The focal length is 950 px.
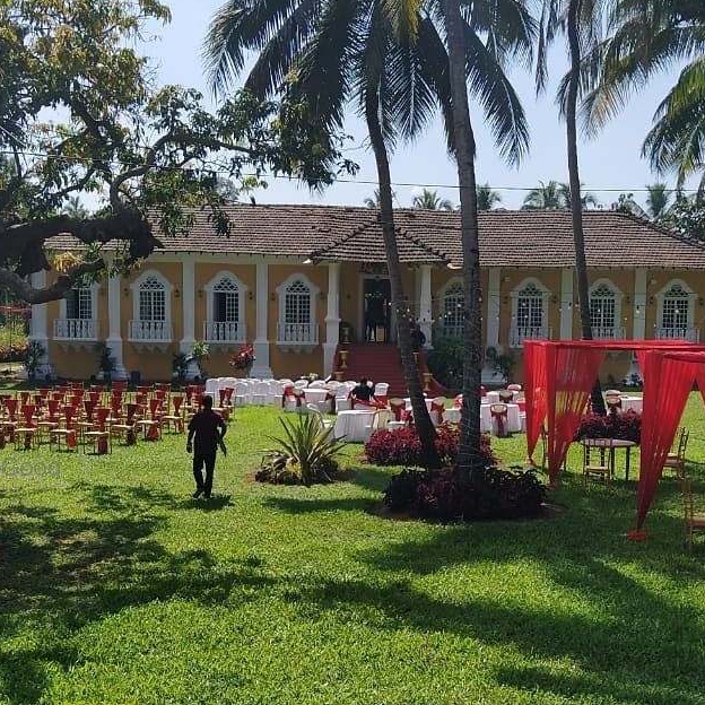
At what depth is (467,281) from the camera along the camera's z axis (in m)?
12.5

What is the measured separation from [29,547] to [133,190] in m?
4.55

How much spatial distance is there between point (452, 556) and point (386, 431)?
26.3 ft

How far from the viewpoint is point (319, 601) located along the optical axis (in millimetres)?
8671

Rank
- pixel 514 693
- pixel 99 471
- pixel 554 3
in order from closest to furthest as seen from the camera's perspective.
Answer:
pixel 514 693
pixel 99 471
pixel 554 3

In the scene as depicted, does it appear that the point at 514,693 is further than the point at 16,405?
No

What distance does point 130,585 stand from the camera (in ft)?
30.2

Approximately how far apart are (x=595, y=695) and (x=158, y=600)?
162 inches

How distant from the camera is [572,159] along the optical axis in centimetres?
1951

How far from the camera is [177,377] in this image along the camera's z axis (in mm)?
30913

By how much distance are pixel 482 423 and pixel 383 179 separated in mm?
7150

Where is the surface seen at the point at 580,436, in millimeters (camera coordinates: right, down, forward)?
(4364, 1617, 18145)

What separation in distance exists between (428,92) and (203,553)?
31.5 ft

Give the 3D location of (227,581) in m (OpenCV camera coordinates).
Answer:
(-1.23, 2.26, 9.34)

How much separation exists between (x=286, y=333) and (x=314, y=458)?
16.8 meters

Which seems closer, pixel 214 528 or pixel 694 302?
pixel 214 528

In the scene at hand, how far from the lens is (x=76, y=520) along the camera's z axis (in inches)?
476

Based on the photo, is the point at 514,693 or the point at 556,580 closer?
the point at 514,693

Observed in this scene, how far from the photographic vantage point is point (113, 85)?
12.2 metres

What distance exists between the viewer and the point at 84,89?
471 inches

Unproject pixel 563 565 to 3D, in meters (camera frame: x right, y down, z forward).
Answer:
(2.23, 2.26, 9.96)

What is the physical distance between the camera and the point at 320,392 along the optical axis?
2347 centimetres

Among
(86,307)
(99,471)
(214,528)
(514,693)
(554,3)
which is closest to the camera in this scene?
(514,693)
